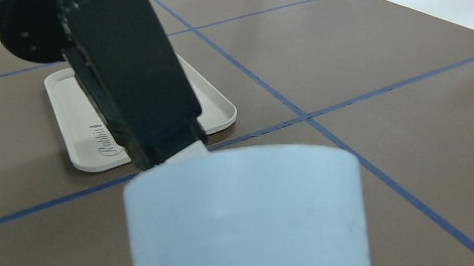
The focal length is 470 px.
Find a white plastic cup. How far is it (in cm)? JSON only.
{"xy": [249, 236], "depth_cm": 11.5}
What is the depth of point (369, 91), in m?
0.659
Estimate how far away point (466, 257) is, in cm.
39.7
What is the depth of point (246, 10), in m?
1.007
